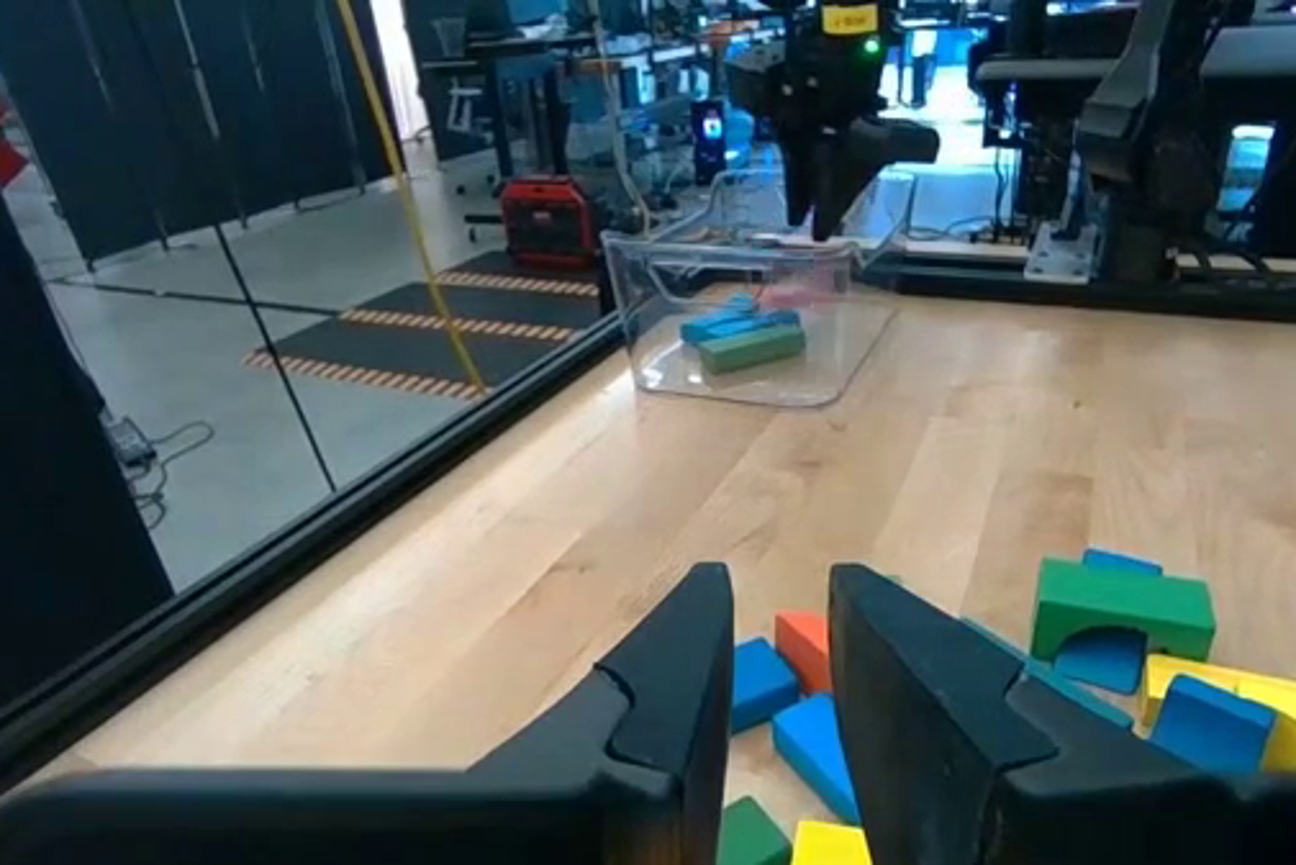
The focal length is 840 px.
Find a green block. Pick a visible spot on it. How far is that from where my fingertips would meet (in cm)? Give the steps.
Where the fingertips would meet: pixel (774, 616), depth ≈ 11.0 cm
Green block: pixel (1091, 599), depth ≈ 31.0 cm
Forward = object depth − fingertip depth = 31.0 − 11.0 = 20.0 cm
Right of the fingertips ≈ 13.7 cm
Down from the fingertips ≈ 2.9 cm
Distance = √(forward² + right² + down²) = √(20.0² + 13.7² + 2.9²) = 24.4 cm
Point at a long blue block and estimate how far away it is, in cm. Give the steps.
Pixel: (760, 684)
Edges: (764, 640), (764, 719)
Span in pixels = 719 − 640 = 79 px
True span ≈ 3.1 cm
Depth = focal length × true span / span in pixels = 840 × 3.1 / 79 = 33.0 cm
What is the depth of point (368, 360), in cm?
298.9
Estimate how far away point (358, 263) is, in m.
4.146
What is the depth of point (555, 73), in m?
4.033
